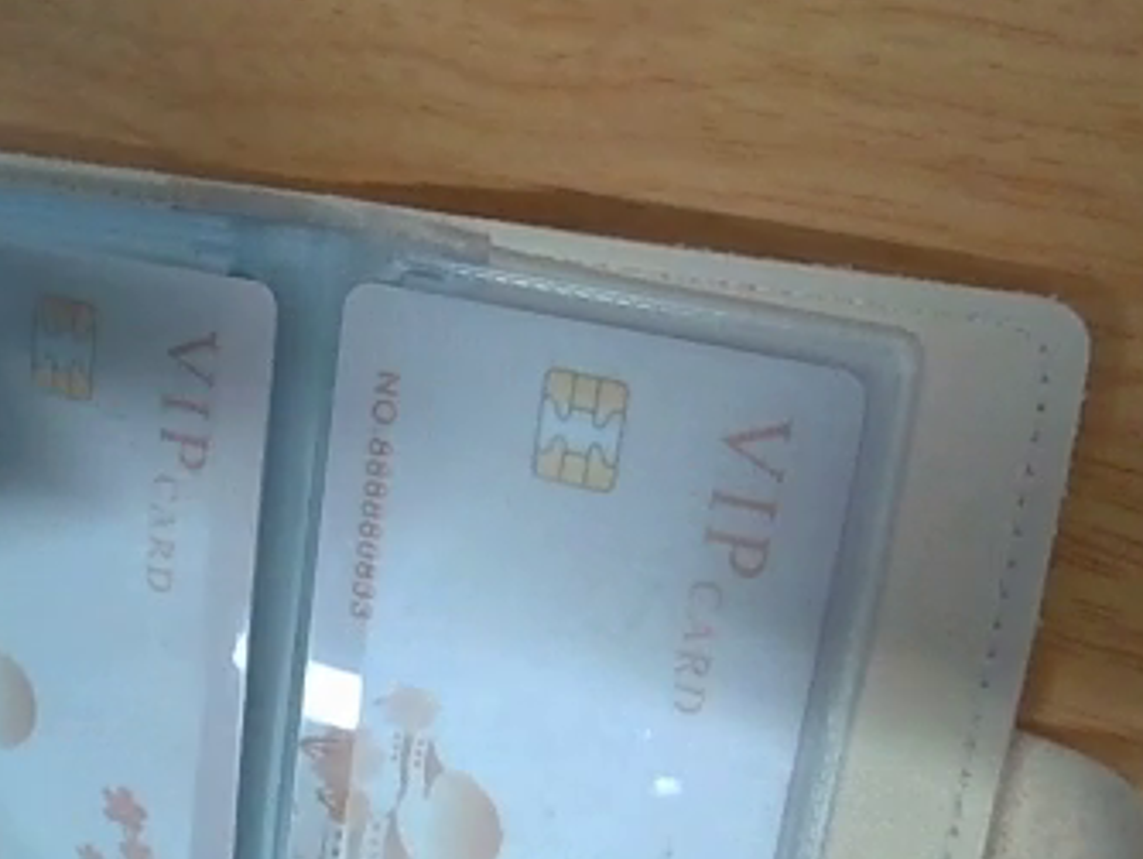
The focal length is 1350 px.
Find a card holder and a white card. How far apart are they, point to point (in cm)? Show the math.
Card holder: at (378, 549), depth ≈ 14.4 cm
White card: at (583, 521), depth ≈ 13.5 cm
Gap in the image plane ≈ 2.2 cm
Depth gap = 14.4 − 13.5 = 0.9 cm
Distance = √(gap in the image plane² + depth gap²) = √(2.2² + 0.9²) = 2.4 cm
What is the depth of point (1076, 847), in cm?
12.4
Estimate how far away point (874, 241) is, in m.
0.127
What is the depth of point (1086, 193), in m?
0.119
